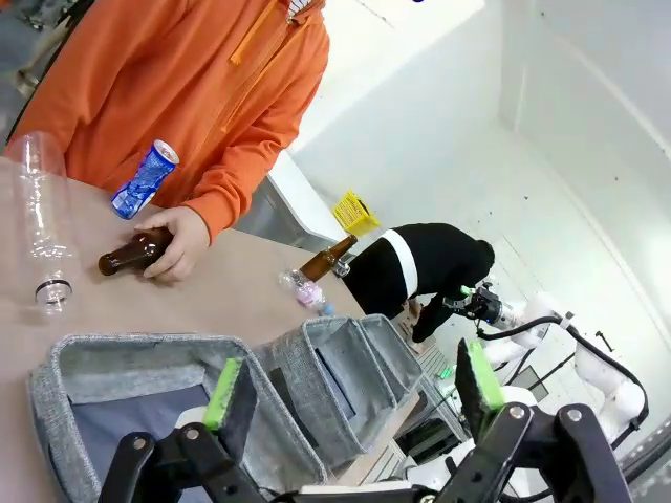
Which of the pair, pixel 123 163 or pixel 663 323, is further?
pixel 663 323

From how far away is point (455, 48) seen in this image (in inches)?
85.10

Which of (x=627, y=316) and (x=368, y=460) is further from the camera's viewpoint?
(x=627, y=316)

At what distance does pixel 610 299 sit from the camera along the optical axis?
2882 mm

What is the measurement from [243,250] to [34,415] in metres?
0.632

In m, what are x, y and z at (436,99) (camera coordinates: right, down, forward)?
(0.743, -1.179, 2.596)

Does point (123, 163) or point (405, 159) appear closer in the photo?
point (123, 163)

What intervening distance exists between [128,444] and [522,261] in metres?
3.668

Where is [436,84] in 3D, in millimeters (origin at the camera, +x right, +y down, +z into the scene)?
(702, -1217, 2421)

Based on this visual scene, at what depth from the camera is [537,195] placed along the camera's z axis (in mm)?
3281

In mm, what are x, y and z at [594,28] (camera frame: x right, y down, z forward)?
(1356, -1202, 1395)

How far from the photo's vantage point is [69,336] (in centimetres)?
24.5

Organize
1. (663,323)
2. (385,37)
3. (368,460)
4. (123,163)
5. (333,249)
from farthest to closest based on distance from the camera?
(663,323)
(385,37)
(333,249)
(368,460)
(123,163)

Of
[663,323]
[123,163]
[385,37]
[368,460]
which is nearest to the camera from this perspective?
[123,163]

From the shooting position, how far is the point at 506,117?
3.301m

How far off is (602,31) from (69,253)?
228.5 cm

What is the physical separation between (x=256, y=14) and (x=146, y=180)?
313 mm

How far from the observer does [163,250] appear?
1.686 feet

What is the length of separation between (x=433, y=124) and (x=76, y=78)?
2.868 metres

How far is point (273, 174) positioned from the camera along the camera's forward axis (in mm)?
1551

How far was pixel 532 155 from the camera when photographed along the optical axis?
332.7cm

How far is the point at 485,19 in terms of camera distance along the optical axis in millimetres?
1996

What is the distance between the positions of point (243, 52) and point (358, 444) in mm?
626
